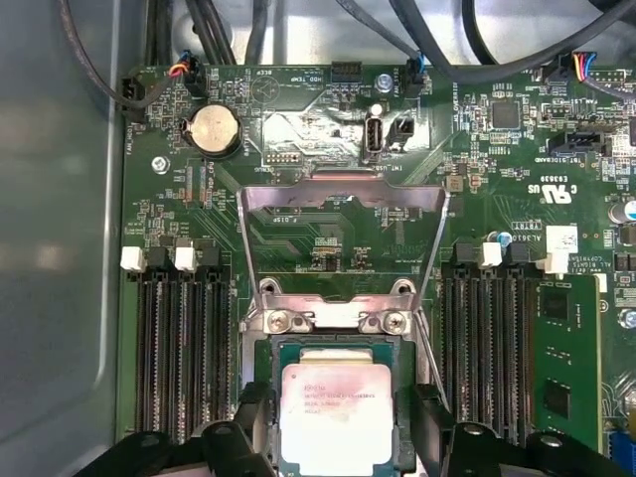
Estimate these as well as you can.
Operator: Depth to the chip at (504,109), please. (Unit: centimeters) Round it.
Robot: Around 17 centimeters.
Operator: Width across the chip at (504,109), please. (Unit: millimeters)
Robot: Around 11 millimeters.
